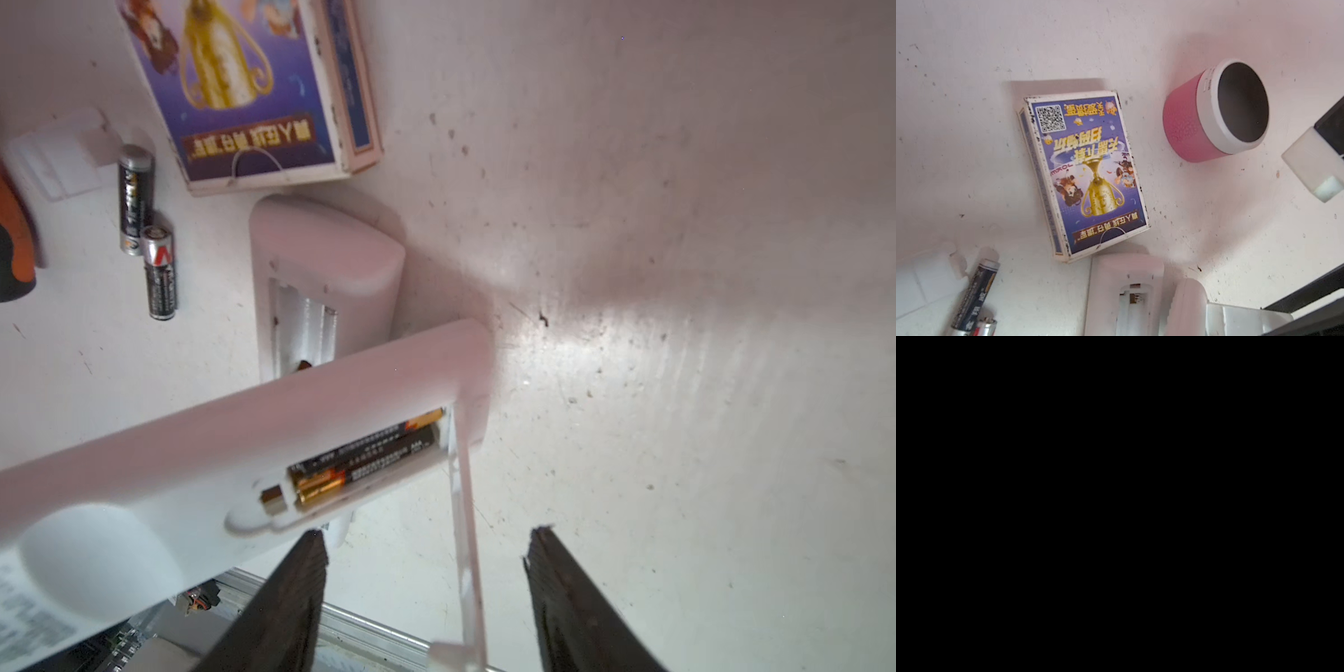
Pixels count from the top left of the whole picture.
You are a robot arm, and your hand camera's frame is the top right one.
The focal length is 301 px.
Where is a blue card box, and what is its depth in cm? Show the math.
Pixel: (1085, 175)
Opposite edges: (1039, 181), (1133, 158)
Size in pixels = sqrt((1133 - 1039)^2 + (181 - 158)^2) = 97 px
Physical size ≈ 5.9 cm
Depth = focal length * physical size / size in pixels = 301 * 5.9 / 97 = 18.3 cm
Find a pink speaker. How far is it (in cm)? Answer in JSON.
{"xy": [1215, 115], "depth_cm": 19.5}
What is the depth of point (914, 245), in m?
0.15
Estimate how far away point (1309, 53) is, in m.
0.38
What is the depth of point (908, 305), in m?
0.14
